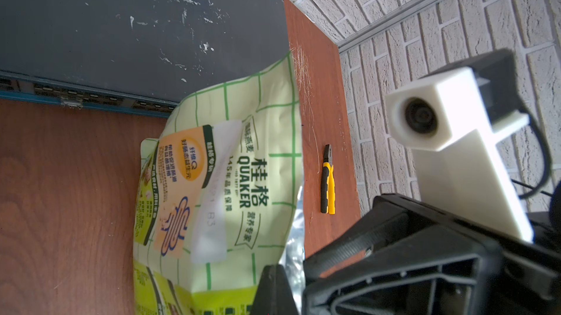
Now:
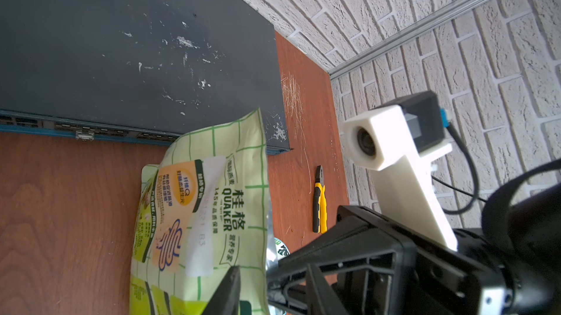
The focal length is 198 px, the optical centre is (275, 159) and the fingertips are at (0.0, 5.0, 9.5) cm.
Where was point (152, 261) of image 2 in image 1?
[154, 244]
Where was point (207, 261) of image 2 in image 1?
[218, 244]
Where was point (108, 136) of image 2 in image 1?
[99, 105]
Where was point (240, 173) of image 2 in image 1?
[262, 137]
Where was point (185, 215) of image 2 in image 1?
[192, 192]
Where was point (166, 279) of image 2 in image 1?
[169, 266]
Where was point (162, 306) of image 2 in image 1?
[168, 294]
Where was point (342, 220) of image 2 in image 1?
[375, 207]
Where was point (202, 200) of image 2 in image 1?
[213, 173]
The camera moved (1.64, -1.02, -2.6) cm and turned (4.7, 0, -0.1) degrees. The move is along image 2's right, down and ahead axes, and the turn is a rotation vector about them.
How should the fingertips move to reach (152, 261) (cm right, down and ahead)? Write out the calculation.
Match in image 1: (154, 244)
Lens distortion: small
With the camera's turn undone = (154, 244) rotated by (-4.7, 0, 0.1) degrees = (149, 264)
Parallax in x = 149 − 152 = -3 px, too small to triangulate
Depth by eye ≈ 16.5 cm
Right of the camera ≈ -10.3 cm
Down from the camera ≈ 8.0 cm
Offset = (right, down, depth) − fingertips = (-10.3, 8.0, 16.5) − (0.0, 5.0, 9.5) = (-10.3, 3.0, 7.0) cm
Would the fingertips close on that exact spot? no
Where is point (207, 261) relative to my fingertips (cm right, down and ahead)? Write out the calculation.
Match in image 1: (218, 244)
Lens distortion: small
With the camera's turn undone = (218, 244) rotated by (-4.7, 0, 0.1) degrees = (216, 264)
Parallax in x = 216 − 207 = 9 px, too small to triangulate
Depth by eye ≈ 12.5 cm
Right of the camera ≈ -4.3 cm
Down from the camera ≈ 6.1 cm
Offset = (right, down, depth) − fingertips = (-4.3, 6.1, 12.5) − (0.0, 5.0, 9.5) = (-4.3, 1.1, 3.0) cm
Would the fingertips close on that exact spot? no
